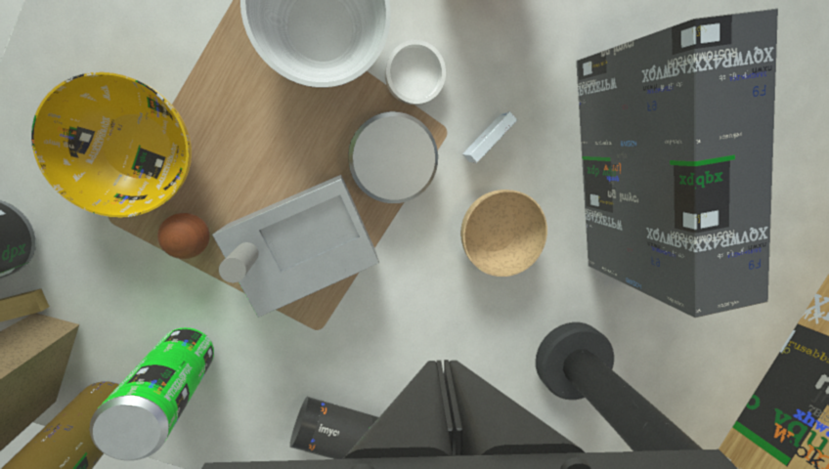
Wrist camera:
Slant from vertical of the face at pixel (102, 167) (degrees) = 51
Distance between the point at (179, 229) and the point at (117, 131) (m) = 0.107
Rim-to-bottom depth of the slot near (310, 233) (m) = 0.005
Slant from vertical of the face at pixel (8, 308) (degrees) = 90
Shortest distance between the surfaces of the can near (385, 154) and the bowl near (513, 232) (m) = 0.047
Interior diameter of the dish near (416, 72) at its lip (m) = 0.049
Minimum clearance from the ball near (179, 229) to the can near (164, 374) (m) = 0.076
